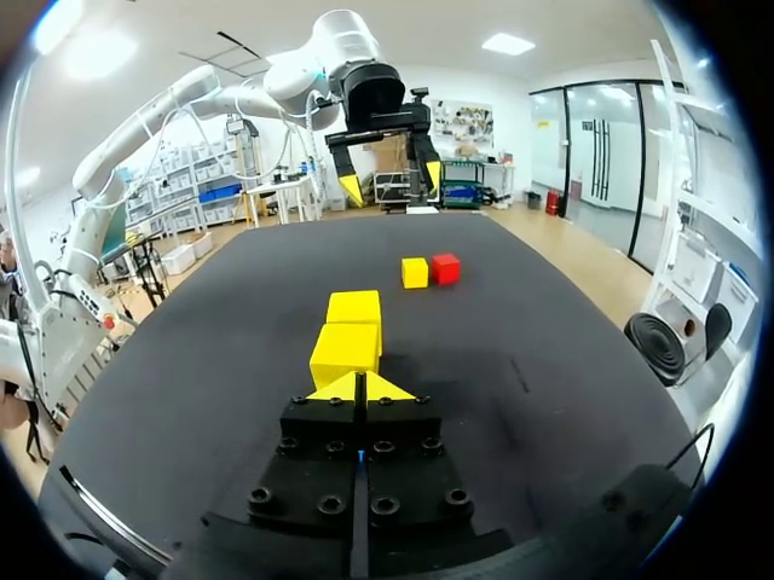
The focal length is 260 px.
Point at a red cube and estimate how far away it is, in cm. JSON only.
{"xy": [444, 262], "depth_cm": 32.9}
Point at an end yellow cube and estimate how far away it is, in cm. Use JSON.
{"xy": [358, 307], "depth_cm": 14.7}
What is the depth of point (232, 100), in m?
0.424
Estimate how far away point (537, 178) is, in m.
3.868
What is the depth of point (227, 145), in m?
3.434
